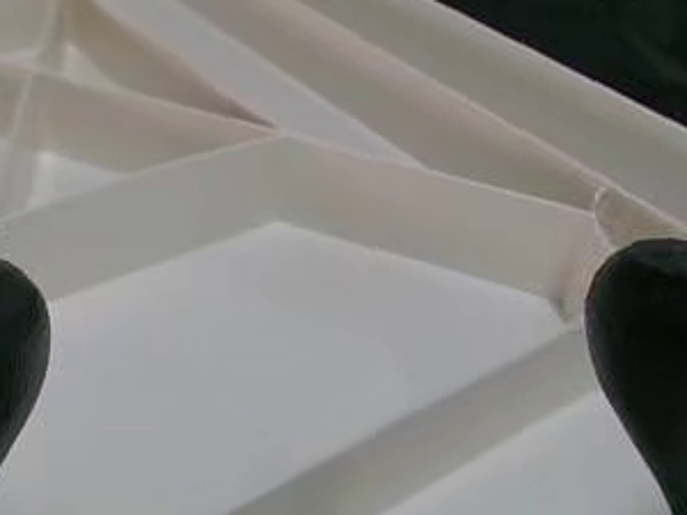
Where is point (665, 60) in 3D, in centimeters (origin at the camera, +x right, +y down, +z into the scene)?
(15.1, -9.4, 45.4)

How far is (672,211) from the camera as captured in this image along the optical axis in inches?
11.13

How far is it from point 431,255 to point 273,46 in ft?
0.465

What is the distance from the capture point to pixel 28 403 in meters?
0.097

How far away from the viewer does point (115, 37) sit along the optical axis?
37.3 cm

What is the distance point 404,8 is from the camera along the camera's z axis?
0.362 meters

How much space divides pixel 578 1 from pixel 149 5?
0.758ft

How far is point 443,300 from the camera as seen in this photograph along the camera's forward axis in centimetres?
26.3

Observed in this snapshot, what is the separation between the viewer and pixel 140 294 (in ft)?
0.816

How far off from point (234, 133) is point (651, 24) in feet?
0.950

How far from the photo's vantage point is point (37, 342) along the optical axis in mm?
96

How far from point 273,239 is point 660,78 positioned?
24.2cm

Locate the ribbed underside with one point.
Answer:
[186,365]

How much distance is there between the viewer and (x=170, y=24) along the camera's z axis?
39.8cm

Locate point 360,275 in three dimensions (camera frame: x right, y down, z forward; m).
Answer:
(0.004, 0.005, 0.268)
